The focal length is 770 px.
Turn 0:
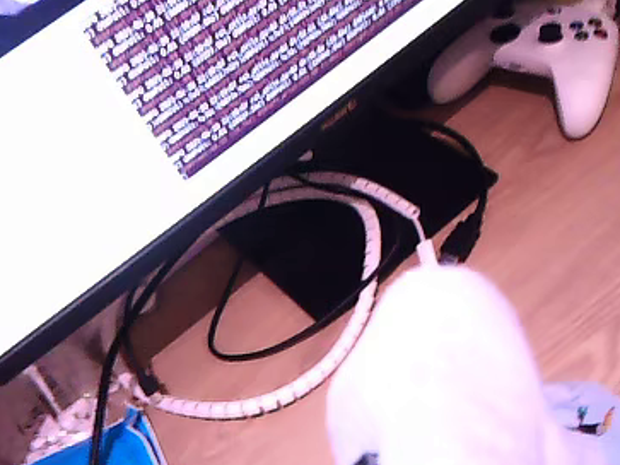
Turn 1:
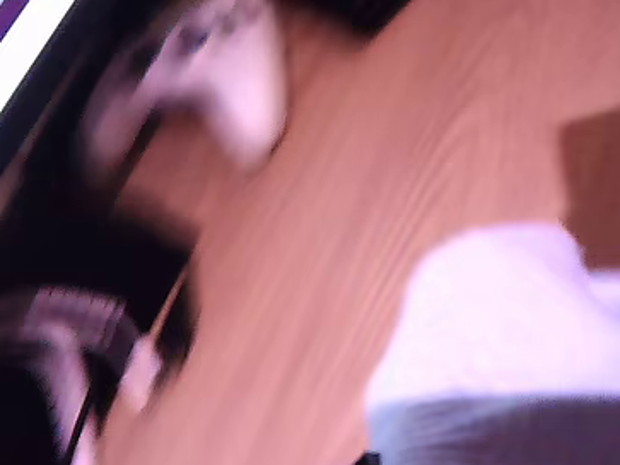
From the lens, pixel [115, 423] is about 430 millimetres away.
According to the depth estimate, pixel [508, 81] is 437 millimetres from the camera.
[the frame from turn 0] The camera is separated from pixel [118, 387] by 558 millimetres.
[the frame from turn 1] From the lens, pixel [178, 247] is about 474 millimetres away.
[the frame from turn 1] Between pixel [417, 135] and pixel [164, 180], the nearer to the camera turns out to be pixel [417, 135].
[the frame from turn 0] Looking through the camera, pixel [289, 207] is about 626 millimetres away.
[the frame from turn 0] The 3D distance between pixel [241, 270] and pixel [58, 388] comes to 159 millimetres.
